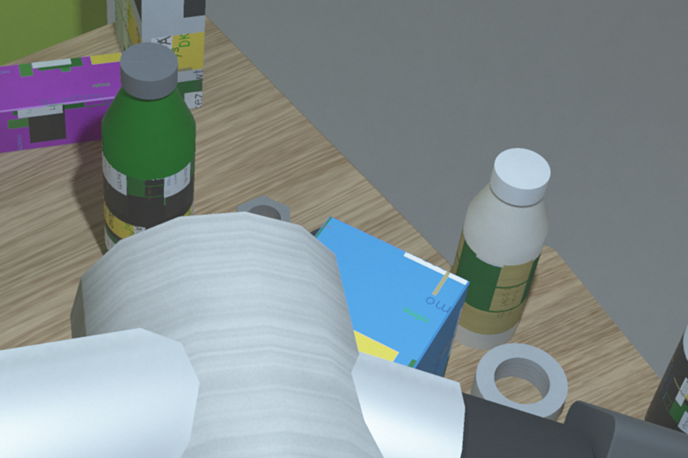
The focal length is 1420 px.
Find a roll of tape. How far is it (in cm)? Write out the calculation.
Location: (527, 369)
Endpoints: (479, 363), (567, 390)
Span in pixels = sqrt((567 - 479)^2 + (390 - 363)^2) = 92 px
Physical span ≈ 5.2 cm
Distance = focal length * physical span / span in pixels = 1420 * 5.2 / 92 = 80.3 cm
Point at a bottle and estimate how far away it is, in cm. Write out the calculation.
Location: (147, 146)
Endpoints: (102, 147), (195, 147)
Span in pixels = 195 - 102 = 93 px
Physical span ≈ 5.0 cm
Distance = focal length * physical span / span in pixels = 1420 * 5.0 / 93 = 76.3 cm
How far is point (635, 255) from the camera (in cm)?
196.5
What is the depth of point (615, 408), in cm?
81.8
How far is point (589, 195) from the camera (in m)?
2.03
